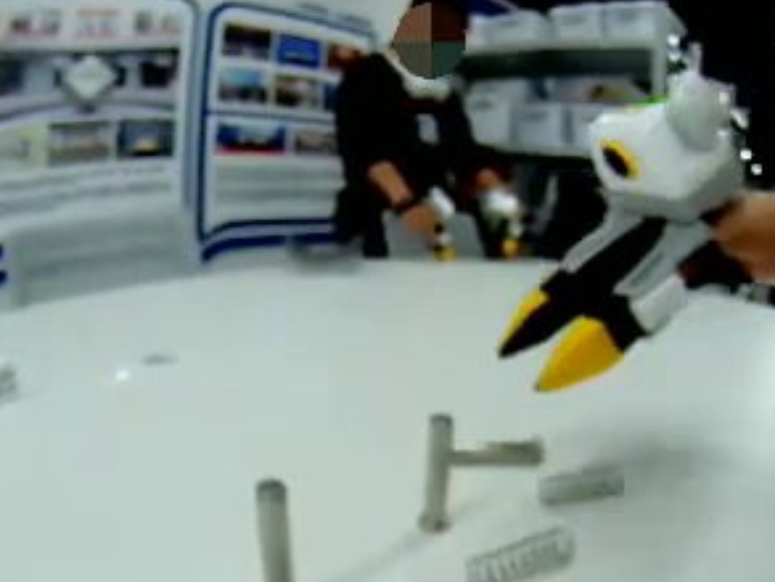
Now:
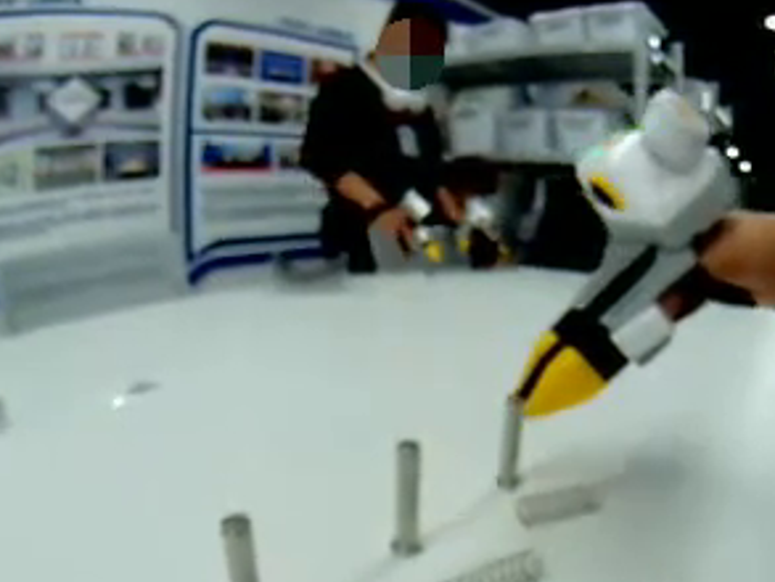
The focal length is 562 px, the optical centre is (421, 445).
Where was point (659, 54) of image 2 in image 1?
[677, 52]
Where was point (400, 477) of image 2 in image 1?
[432, 451]
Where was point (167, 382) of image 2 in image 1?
[184, 356]
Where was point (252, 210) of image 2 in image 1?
[265, 192]
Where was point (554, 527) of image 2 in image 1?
[577, 509]
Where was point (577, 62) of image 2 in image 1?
[595, 57]
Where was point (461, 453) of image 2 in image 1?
[489, 431]
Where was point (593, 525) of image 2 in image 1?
[616, 508]
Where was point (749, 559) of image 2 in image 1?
[770, 548]
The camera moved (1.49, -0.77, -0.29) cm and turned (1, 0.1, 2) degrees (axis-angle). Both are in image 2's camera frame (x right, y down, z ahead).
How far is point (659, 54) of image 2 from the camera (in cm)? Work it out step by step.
In image 1: (677, 52)
Lens distortion: too large to triangulate
Depth by eye ≈ 195.7 cm
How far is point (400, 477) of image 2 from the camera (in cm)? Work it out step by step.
In image 1: (432, 451)
Lens distortion: small
With the camera's turn undone = (432, 451) rotated by (-1, -0.1, -2) degrees = (431, 460)
Disparity in x = 431 − 400 = 31 px
Pixels from centre = 431 − 421 = 10 px
Depth = (focal length × move right − pixels from centre × move ahead) / disparity = (562 × 1.49 − 10 × (-0.29)) / 31 = (837.38 − (-2.9)) / 31 = 840.28 / 31 = 27.1 cm
